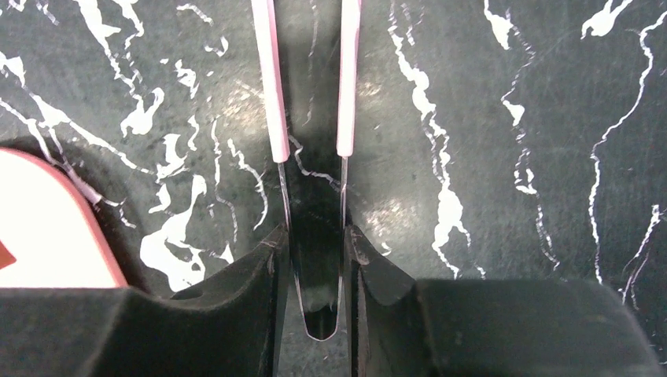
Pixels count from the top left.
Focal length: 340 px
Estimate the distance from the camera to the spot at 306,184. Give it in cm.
14.8
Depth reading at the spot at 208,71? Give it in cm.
13.3
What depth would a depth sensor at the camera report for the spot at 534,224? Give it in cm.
15.8
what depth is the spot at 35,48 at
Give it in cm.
12.8
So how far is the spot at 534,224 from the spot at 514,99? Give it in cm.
5.9
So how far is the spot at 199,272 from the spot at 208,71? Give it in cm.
8.8
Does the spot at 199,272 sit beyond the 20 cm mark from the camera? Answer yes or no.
no
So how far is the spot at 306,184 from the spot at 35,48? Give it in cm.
11.5
